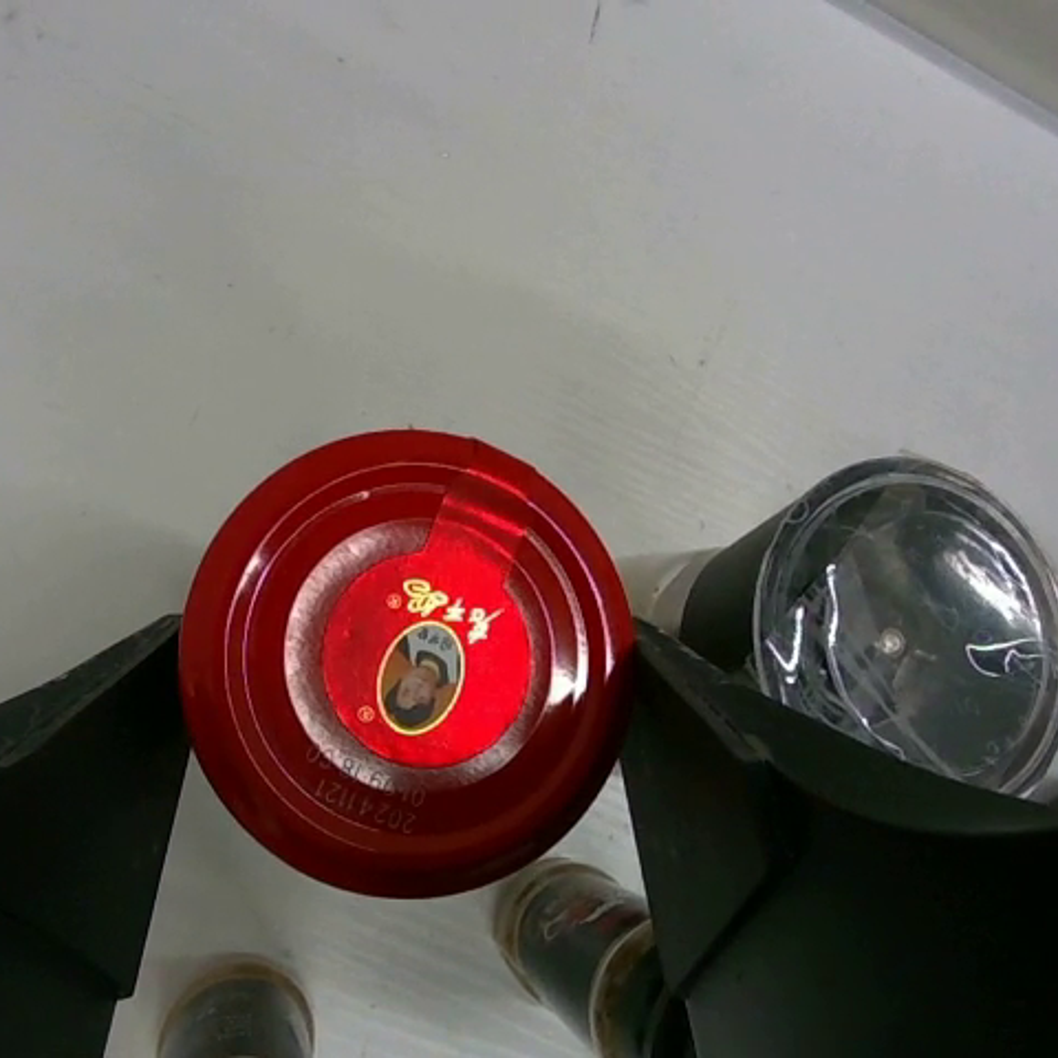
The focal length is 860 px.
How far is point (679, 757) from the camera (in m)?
0.110
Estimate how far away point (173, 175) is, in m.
0.268
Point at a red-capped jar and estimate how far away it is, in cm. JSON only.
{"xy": [406, 644], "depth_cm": 11.7}
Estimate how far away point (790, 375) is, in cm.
30.2
